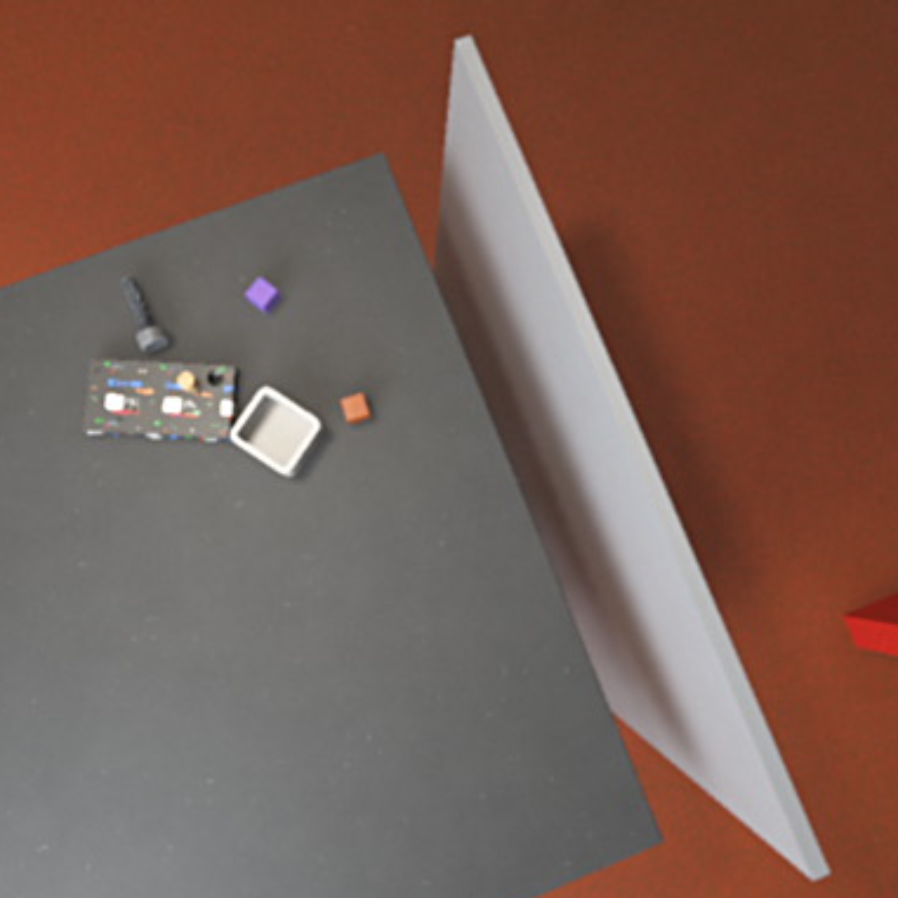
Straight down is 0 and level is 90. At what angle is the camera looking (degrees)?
8
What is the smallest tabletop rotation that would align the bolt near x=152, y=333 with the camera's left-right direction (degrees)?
65
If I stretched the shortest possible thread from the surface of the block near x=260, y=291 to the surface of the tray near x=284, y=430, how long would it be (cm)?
11.4
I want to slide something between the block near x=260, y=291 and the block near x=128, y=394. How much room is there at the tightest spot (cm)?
8.7
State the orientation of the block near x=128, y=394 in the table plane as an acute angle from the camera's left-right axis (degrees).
3
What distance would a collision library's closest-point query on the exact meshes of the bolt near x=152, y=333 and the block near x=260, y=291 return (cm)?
11.9
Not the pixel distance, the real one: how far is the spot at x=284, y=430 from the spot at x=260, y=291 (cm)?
19.0
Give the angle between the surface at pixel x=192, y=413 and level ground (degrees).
0
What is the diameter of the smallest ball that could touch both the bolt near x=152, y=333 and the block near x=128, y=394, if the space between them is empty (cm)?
1.6
